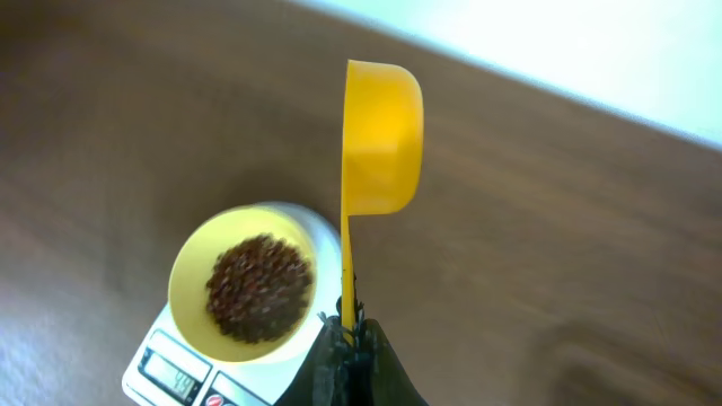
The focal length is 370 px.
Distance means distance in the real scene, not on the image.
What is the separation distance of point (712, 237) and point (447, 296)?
0.847 ft

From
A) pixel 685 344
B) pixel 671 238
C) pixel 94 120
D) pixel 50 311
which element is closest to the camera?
pixel 685 344

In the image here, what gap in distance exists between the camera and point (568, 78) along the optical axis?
391 mm

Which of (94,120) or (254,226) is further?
(94,120)

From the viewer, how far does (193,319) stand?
294mm

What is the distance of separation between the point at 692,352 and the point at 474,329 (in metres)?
0.183

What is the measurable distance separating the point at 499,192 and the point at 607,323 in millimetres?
152

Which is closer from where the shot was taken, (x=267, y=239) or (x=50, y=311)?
(x=267, y=239)

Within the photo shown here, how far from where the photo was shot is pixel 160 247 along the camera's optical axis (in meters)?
0.391

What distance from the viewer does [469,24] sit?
1.289 ft

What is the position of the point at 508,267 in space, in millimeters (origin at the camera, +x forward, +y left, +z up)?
(352, -145, -63)

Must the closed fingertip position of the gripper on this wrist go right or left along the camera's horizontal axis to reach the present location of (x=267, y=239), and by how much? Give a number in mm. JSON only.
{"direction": "left", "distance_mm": 82}

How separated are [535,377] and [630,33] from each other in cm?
31.5

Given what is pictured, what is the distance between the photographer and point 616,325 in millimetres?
326

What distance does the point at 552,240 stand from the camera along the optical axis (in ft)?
1.170

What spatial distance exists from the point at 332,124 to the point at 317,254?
0.165 m

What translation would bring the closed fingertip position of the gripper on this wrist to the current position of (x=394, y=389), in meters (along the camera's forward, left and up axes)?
(-0.035, -0.006, 0.004)

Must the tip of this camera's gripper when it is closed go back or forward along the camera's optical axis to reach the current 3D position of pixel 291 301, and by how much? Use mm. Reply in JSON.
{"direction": "forward", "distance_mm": 219}

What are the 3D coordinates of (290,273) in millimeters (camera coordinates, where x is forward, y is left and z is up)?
(321, 59, -62)

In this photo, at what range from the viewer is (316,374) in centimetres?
6.4

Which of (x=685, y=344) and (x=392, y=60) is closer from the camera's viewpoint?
(x=685, y=344)

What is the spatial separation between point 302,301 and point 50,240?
31.3 centimetres

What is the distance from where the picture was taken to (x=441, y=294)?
0.348 m

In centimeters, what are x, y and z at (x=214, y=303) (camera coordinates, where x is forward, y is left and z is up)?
(31.6, 12.4, -8.8)

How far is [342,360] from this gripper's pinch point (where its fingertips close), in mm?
23

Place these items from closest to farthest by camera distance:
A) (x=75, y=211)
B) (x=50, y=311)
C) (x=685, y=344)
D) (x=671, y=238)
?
(x=685, y=344), (x=671, y=238), (x=50, y=311), (x=75, y=211)

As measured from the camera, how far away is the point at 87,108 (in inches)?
18.33
